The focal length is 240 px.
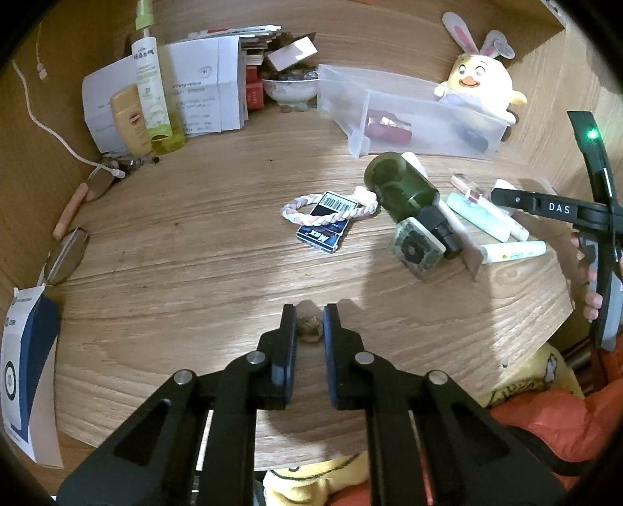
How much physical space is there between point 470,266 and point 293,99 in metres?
0.330

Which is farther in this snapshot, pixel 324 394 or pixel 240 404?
pixel 324 394

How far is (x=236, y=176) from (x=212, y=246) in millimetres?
86

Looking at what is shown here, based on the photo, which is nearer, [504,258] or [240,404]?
[240,404]

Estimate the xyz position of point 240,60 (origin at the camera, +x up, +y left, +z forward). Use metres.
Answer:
(0.228, 0.085, 0.209)

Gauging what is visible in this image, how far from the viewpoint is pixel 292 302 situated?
0.138 metres

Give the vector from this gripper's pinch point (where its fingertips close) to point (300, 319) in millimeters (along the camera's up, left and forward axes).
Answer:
(-3, 6, 0)

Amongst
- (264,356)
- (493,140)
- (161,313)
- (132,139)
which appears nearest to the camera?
(264,356)

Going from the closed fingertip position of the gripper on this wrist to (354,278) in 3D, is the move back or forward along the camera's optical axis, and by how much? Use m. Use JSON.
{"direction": "forward", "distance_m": 0.020}

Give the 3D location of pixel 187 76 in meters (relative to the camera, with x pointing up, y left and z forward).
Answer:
(0.213, 0.151, 0.203)

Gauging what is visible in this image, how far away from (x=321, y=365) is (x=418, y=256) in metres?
0.091

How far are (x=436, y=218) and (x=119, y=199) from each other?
30.2cm

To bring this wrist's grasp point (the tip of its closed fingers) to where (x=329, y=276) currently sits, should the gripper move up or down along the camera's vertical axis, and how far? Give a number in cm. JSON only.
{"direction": "up", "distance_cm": 1.9}

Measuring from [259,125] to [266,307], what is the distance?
10.21 inches

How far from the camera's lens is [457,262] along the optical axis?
0.525 feet

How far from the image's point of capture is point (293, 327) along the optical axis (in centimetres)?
9.8

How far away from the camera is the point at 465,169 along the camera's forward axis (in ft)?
0.838

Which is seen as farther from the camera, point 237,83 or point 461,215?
point 237,83

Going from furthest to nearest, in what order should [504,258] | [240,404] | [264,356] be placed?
[504,258] → [264,356] → [240,404]

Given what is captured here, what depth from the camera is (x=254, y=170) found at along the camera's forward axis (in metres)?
0.220

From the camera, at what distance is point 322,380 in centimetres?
11.1

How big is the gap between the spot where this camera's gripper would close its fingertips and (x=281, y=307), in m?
0.018

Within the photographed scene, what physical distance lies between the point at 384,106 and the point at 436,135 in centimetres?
9.0

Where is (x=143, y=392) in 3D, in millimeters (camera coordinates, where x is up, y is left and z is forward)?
(-81, 97, 95)

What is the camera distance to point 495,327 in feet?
0.410

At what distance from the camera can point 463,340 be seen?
12.2 centimetres

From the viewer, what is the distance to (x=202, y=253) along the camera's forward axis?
0.516ft
